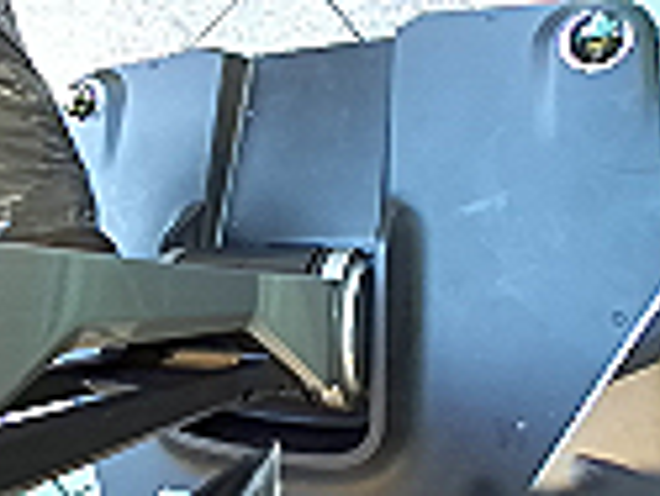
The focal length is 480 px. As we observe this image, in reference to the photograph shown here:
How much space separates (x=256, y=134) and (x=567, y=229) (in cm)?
35.1

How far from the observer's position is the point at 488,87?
42.6 cm

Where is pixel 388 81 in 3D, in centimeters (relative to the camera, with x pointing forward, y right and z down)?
(50.9, 6.3, -17.9)

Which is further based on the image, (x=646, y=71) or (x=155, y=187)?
(x=155, y=187)

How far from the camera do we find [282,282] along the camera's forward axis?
0.291 m

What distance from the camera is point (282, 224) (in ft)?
1.659

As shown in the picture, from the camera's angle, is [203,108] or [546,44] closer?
[546,44]

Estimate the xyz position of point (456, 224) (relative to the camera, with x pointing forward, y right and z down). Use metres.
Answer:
(0.405, 0.109, -0.021)

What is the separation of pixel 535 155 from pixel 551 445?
0.235m

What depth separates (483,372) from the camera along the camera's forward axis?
1.225 feet

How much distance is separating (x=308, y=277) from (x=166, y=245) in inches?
9.85

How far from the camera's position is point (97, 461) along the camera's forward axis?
0.609 feet

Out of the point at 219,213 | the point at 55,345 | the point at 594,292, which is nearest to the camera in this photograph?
the point at 55,345

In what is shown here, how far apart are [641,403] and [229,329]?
0.557m

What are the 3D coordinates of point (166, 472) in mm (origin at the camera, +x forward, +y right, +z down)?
(506, -169, 233)

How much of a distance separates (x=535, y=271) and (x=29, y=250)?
34.5cm

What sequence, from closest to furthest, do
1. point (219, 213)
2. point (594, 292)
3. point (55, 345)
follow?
point (55, 345) < point (594, 292) < point (219, 213)

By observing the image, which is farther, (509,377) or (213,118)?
(213,118)

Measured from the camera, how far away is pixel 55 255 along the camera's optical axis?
0.507ft

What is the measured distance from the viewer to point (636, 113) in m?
0.376

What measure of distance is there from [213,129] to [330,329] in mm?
310

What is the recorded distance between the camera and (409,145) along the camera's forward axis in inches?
17.28

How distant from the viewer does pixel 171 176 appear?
539 millimetres
